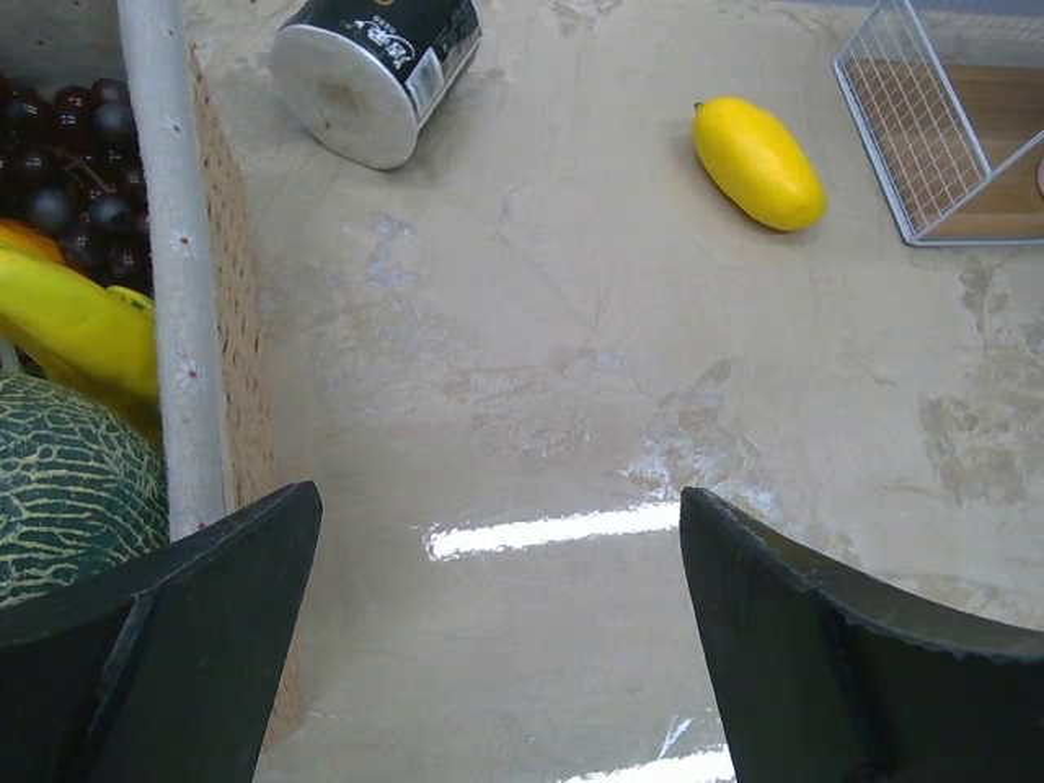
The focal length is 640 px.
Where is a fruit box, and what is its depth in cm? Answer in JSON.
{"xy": [56, 41], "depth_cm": 30.6}
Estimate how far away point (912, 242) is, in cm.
50.7
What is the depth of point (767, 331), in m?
0.457
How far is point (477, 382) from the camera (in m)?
0.403
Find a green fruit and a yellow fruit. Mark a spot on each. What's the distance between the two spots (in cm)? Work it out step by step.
Green fruit: pixel (82, 480), depth ≈ 16.9 cm
Yellow fruit: pixel (747, 150), depth ≈ 45.1 cm
Offset in the image plane ≈ 33.8 cm
Depth offset = 45.1 - 16.9 = 28.2 cm
Straight-line distance = √(offset in the image plane² + depth offset²) = √(33.8² + 28.2²) = 44.0 cm
